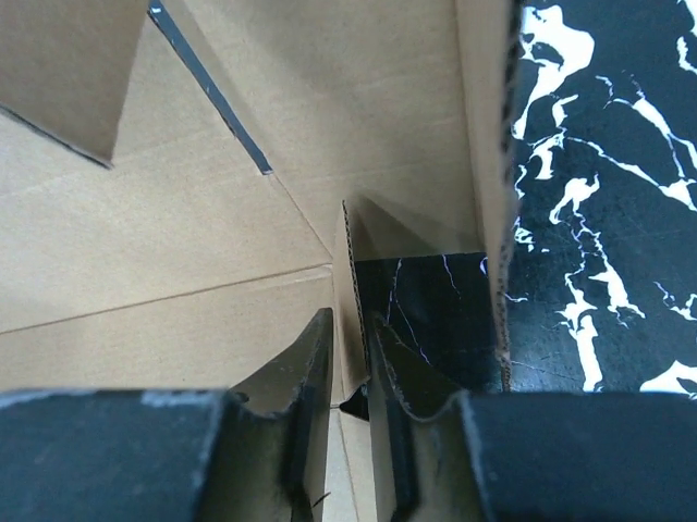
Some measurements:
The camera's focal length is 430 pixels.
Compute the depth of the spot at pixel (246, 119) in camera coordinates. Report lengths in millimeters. 117
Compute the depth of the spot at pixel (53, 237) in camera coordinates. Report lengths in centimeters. 15.6
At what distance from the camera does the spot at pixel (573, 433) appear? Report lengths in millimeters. 32
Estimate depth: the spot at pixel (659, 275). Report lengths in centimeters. 15.4
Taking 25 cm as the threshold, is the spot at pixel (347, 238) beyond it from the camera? no
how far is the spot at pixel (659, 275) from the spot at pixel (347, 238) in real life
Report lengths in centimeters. 11.5
